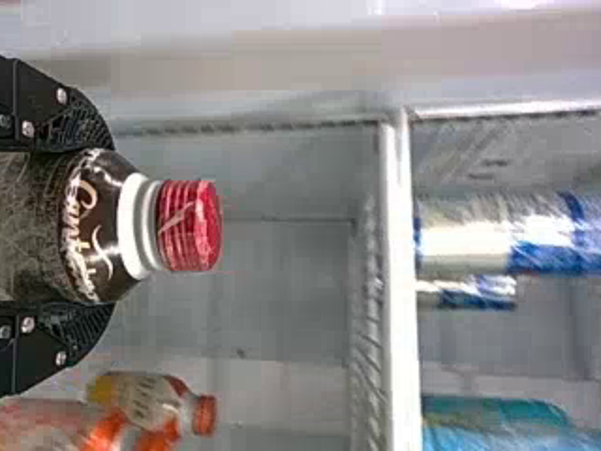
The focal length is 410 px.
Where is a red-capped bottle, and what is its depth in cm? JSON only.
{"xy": [34, 226], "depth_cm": 14.3}
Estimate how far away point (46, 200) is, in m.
0.14
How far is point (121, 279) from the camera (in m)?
0.15
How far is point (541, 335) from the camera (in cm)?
49.6
